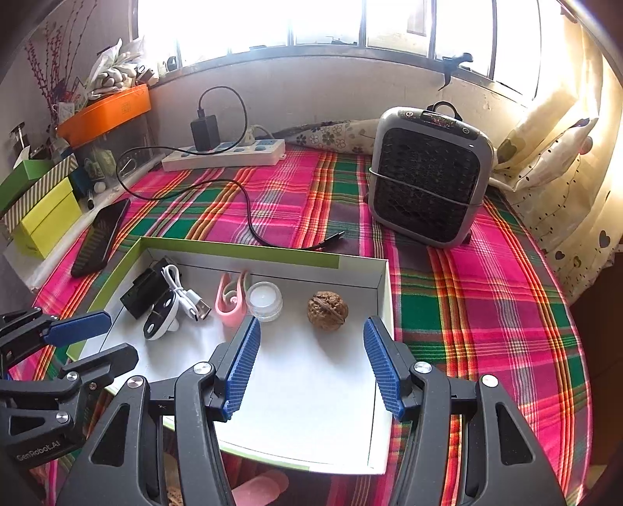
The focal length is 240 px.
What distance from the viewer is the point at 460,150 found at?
15.7cm

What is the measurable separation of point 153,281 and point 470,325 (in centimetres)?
28.4

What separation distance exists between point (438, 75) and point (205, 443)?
554 millimetres

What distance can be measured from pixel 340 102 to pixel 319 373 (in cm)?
46.2

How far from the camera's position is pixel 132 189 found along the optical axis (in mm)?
374

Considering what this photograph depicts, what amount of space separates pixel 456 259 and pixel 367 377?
0.164m

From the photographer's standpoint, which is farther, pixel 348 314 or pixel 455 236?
pixel 455 236

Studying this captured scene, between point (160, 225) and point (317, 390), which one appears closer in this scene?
point (317, 390)

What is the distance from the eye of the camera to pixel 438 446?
1.61 inches

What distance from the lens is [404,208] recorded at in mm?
221

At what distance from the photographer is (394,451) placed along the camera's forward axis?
109mm

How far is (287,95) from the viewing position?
0.401m

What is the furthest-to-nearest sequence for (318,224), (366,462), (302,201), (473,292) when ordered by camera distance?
1. (302,201)
2. (318,224)
3. (473,292)
4. (366,462)

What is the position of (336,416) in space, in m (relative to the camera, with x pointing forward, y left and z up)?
(0.129, -0.017, -0.099)

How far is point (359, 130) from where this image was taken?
37.0cm

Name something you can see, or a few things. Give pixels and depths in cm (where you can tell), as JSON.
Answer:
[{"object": "yellow-green boxes", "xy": [47, 218]}, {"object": "grey portable fan heater", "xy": [428, 177], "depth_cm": 19.0}]

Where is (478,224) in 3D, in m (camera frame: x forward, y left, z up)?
(0.274, -0.238, 0.052)

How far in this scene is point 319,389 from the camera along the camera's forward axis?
0.143 metres
